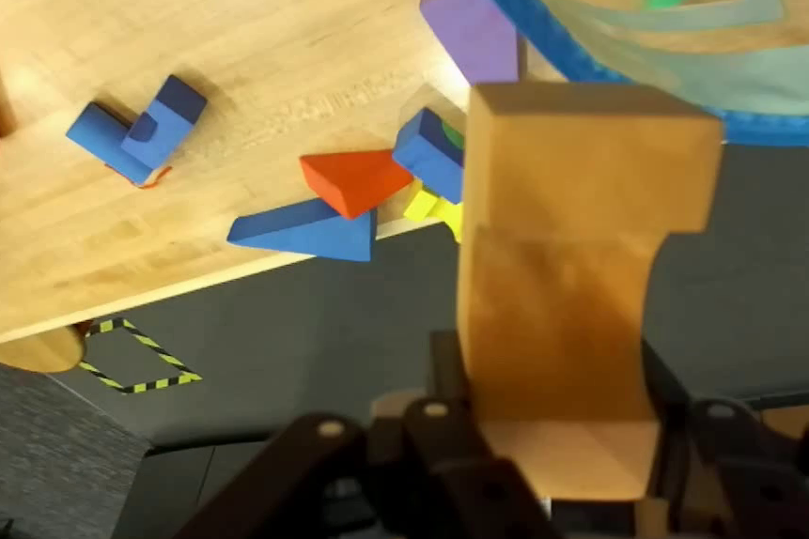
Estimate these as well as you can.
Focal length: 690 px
What is the true length of the dark blue notched block at (162, 128), not its size in pixels in inches? Answer: 3.1
Looking at this photo, what's the depth of the dark blue notched block at (162, 128) in inches? Answer: 23.1
